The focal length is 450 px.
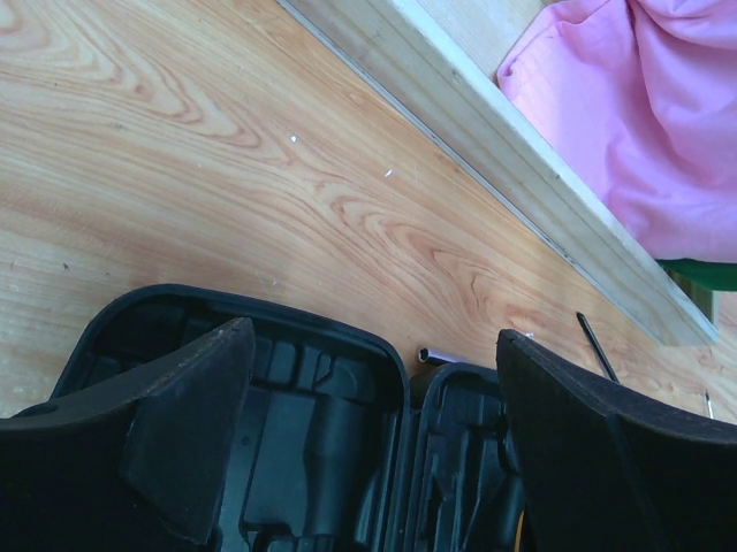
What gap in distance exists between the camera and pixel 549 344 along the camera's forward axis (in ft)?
1.159

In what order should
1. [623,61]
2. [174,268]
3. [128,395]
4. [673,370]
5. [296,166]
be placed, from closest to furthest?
[128,395], [174,268], [296,166], [623,61], [673,370]

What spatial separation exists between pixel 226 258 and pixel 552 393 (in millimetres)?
156

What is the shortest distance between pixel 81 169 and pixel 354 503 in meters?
0.184

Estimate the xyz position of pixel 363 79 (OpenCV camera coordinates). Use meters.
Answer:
(-0.008, -0.122, 0.273)

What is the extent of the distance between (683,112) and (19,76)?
46.7cm

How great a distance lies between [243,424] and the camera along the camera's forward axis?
0.185 meters

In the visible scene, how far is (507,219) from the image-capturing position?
0.343 m

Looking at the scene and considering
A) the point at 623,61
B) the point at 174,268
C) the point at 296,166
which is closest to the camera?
the point at 174,268

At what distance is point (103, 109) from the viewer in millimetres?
184

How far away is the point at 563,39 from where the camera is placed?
41.3 centimetres

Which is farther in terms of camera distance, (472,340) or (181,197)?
(472,340)

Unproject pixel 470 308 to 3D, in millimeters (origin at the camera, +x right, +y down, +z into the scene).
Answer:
(64, 19, 303)

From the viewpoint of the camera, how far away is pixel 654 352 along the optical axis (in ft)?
1.535

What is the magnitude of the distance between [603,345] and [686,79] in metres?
0.243

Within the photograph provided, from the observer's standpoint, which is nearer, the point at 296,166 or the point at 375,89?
the point at 296,166

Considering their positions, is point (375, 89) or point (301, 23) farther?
point (375, 89)

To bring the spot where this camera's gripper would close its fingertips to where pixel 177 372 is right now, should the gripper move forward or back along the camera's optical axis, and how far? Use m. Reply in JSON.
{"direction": "back", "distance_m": 0.052}

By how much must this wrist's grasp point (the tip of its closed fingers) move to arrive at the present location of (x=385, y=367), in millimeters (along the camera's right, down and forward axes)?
(5, 24, 72)

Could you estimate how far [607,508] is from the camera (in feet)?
0.249

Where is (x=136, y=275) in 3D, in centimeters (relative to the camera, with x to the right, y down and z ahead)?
(-9.8, -0.2, 18.3)

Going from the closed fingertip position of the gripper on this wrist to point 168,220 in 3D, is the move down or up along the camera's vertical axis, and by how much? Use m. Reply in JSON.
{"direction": "up", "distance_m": 0.044}

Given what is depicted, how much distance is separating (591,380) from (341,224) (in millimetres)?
173

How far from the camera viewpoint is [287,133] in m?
0.236

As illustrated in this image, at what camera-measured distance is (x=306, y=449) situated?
0.663 feet

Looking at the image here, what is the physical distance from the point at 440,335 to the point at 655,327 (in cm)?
28.9

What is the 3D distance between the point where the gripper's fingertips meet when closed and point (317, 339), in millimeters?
67
